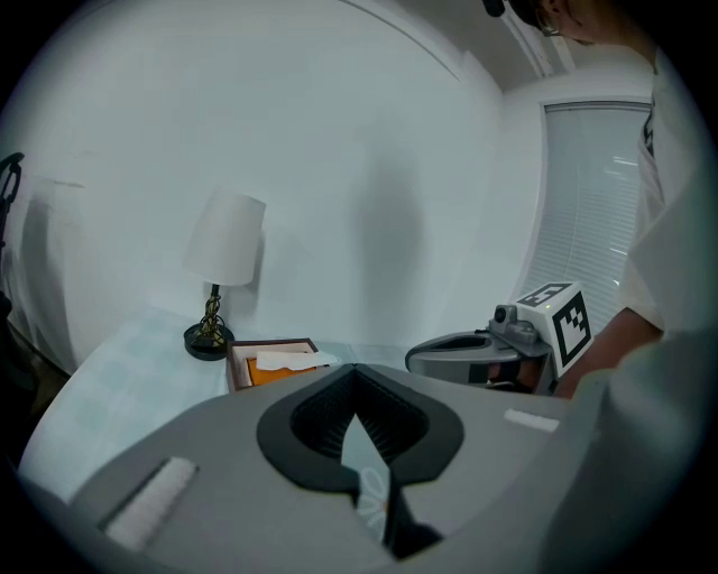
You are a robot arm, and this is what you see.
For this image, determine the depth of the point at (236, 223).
It's about 0.257 m away.
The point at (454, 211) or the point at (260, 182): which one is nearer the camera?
The point at (260, 182), by the look of it.
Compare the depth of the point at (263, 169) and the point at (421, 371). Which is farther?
The point at (263, 169) is the farther one.
